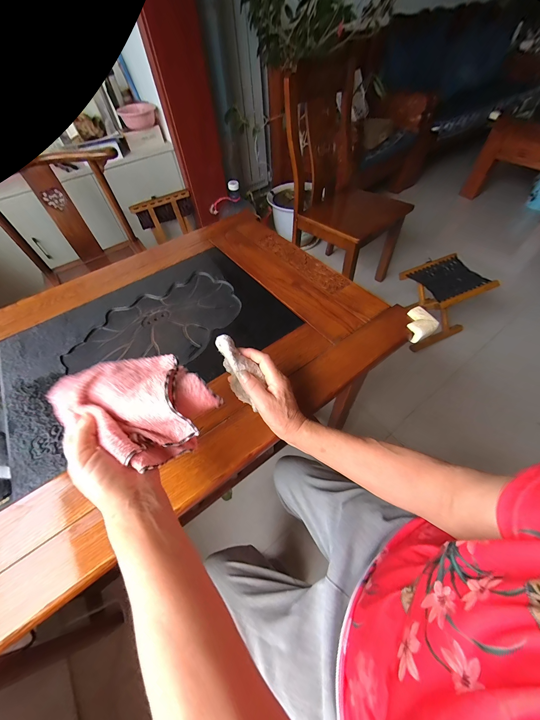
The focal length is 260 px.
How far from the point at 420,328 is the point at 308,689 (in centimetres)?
56.7

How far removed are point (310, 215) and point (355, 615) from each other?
1562 millimetres

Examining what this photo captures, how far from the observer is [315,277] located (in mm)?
604

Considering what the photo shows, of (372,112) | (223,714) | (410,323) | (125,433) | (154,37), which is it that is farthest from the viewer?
(372,112)

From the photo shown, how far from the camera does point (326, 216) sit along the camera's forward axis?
4.584 ft

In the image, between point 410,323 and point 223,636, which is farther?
point 410,323

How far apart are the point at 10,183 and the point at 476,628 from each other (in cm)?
174.3

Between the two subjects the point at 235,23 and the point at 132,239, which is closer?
the point at 132,239

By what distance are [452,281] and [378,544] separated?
117.5 centimetres

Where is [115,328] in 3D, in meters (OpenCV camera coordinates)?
(-0.328, -0.067, 0.546)

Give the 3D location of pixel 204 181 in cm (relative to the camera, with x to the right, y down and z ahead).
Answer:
(-35.5, -96.4, 139.1)

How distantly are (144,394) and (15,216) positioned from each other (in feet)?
4.847

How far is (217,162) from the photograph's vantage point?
1347 millimetres

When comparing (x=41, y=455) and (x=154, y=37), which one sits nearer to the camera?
(x=41, y=455)

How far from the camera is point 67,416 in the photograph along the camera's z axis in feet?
0.935

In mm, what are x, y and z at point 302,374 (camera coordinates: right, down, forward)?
(56, 25, 446)

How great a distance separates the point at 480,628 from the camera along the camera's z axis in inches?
7.21

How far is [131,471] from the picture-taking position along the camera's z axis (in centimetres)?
25.9

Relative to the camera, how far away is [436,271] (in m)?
1.166

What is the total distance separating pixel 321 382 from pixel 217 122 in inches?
62.44

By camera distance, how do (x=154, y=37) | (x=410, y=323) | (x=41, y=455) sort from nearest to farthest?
(x=41, y=455)
(x=410, y=323)
(x=154, y=37)

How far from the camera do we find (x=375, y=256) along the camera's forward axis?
1.504 m

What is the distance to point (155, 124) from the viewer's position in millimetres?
1299
